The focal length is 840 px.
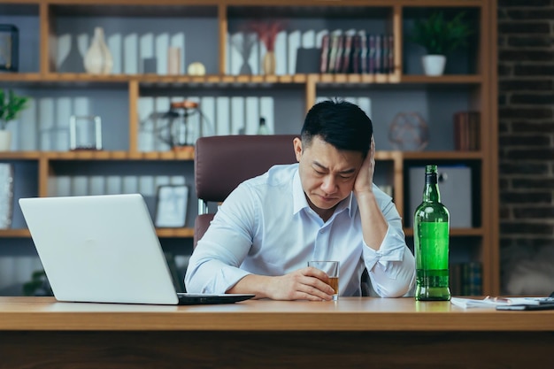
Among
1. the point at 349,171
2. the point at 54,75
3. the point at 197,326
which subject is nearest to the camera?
the point at 197,326

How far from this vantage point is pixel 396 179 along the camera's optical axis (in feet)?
12.7

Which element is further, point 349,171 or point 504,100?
point 504,100

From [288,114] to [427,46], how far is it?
739mm

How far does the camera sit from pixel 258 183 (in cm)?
208

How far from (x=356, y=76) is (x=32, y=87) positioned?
1.55 meters

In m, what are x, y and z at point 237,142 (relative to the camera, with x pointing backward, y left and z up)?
(-2.18, 0.10, 0.11)

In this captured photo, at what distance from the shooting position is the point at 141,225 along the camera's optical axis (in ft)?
4.27

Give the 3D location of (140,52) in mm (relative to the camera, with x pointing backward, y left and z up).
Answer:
(-4117, 670, 646)

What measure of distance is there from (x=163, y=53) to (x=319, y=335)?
3130 mm

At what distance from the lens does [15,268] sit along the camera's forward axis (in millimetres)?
4043

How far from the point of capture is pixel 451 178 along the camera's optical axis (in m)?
3.88

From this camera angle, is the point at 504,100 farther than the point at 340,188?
Yes

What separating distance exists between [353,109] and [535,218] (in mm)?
2467

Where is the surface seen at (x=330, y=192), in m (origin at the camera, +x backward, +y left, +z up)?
(-1.92, -0.12, -0.02)

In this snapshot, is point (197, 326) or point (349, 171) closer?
point (197, 326)

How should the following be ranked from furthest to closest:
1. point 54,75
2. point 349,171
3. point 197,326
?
point 54,75 → point 349,171 → point 197,326

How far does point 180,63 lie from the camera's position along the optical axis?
4.06 meters

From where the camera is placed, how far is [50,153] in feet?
12.6

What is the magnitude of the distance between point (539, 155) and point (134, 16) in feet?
6.85

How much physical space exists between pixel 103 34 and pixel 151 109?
43cm

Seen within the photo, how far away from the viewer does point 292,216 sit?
207 cm

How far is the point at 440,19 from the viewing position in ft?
12.9
